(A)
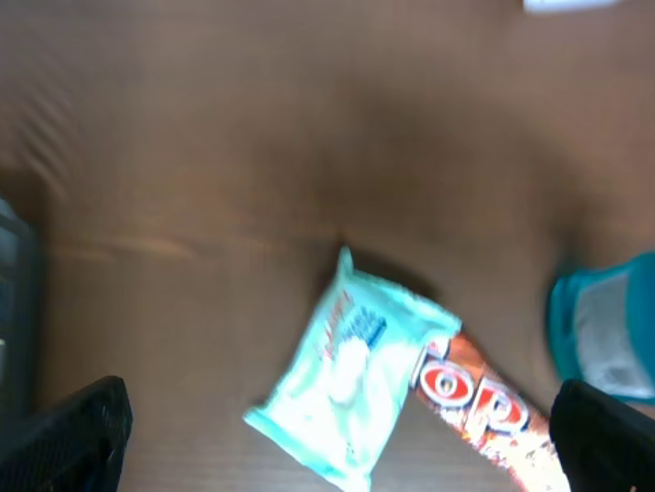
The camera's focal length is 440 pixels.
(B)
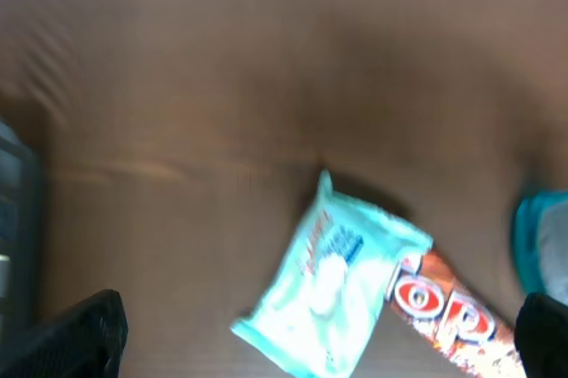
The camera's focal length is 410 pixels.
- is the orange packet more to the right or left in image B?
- right
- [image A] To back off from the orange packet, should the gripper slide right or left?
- left
